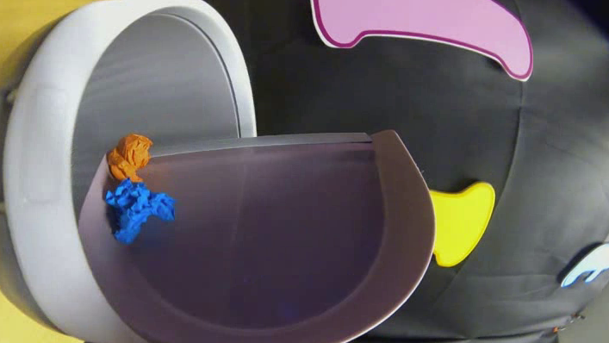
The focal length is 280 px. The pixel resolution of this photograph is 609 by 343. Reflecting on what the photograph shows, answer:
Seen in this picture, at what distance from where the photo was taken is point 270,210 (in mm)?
159

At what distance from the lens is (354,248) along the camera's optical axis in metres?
0.149

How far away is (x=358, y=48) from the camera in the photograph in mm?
293

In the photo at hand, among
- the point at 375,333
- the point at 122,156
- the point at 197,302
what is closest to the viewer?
the point at 197,302

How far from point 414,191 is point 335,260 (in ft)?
0.212

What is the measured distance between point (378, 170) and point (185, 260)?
13.7cm

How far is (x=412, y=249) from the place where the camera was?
0.133 meters

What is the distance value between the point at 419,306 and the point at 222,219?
0.465 metres

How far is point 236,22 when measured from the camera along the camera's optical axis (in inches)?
11.89

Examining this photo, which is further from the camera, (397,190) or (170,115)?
(170,115)

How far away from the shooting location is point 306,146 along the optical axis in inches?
7.29

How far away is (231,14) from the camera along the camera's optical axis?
296 millimetres

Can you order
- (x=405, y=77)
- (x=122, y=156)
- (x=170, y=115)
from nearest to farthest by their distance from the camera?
(x=122, y=156)
(x=170, y=115)
(x=405, y=77)

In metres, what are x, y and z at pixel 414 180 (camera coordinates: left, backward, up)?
(-0.066, -0.156, -0.004)

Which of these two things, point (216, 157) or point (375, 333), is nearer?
point (216, 157)

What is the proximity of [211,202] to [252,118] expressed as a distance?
0.110m

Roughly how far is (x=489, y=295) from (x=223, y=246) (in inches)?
21.45

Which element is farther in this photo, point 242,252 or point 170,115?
point 170,115

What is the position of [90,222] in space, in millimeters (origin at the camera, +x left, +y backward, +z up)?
(117, -115, -27)

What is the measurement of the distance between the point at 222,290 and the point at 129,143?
0.421 feet

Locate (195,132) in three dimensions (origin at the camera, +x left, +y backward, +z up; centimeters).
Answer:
(9.2, -22.6, 4.1)

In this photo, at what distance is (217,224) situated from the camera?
0.151 m

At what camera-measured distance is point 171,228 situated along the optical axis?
0.480 ft
